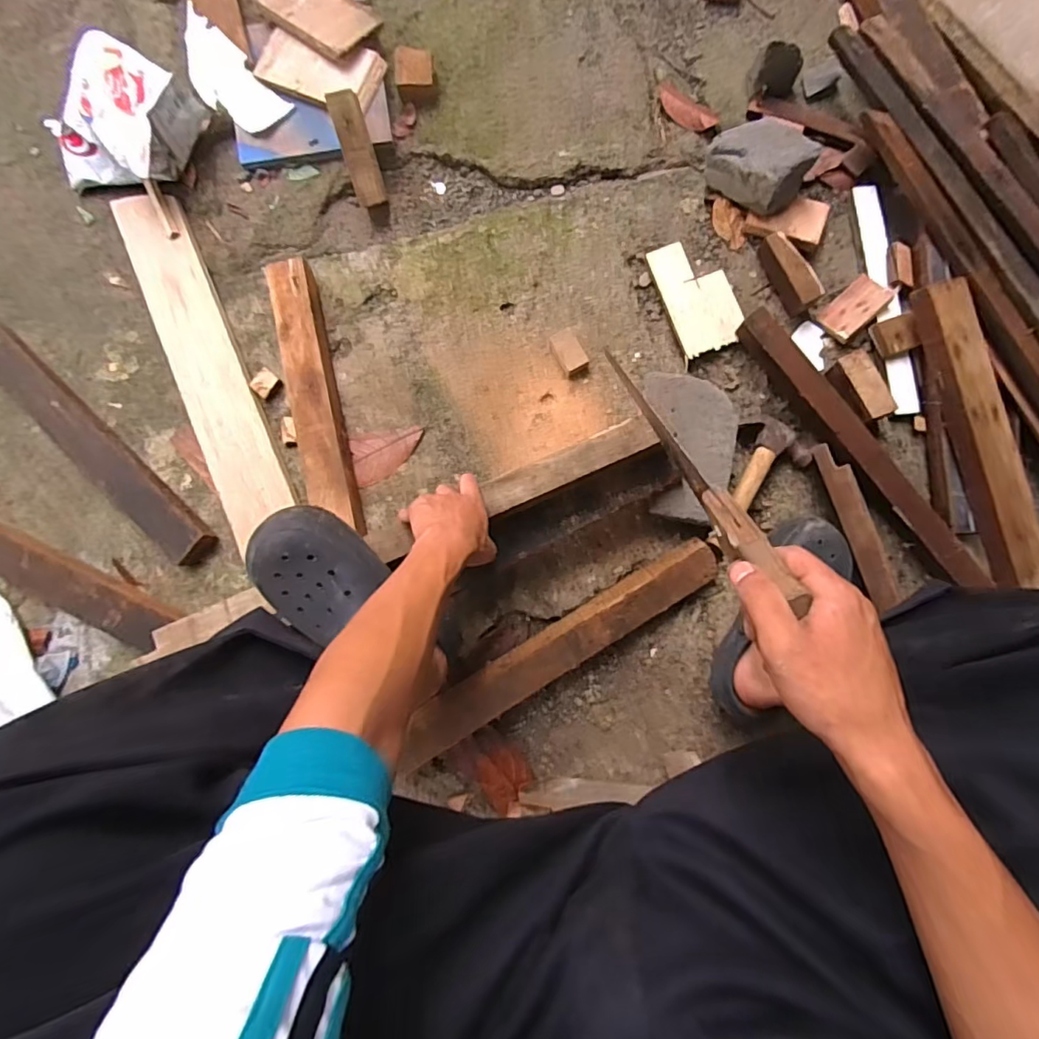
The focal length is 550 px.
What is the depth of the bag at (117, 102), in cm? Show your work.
Opposite edges: (73, 53), (209, 126)
Actual size ≈ 24.2 cm
Size in pixels = √((209 − 73)² + (126 − 53)²) = 154 px
Depth = focal length × actual size ÷ size in pixels = 550 × 24.2 ÷ 154 = 86.4 cm
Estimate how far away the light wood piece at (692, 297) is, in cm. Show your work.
Opposite edges: (674, 242), (718, 351)
Actual size ≈ 17.7 cm
Size in pixels = √((718 − 674)² + (351 − 242)²) = 118 px
Depth = focal length × actual size ÷ size in pixels = 550 × 17.7 ÷ 118 = 82.5 cm
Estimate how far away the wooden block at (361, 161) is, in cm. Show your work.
Opposite edges: (343, 91), (384, 218)
Actual size ≈ 20.6 cm
Size in pixels = √((384 − 343)² + (218 − 91)²) = 133 px
Depth = focal length × actual size ÷ size in pixels = 550 × 20.6 ÷ 133 = 85.2 cm
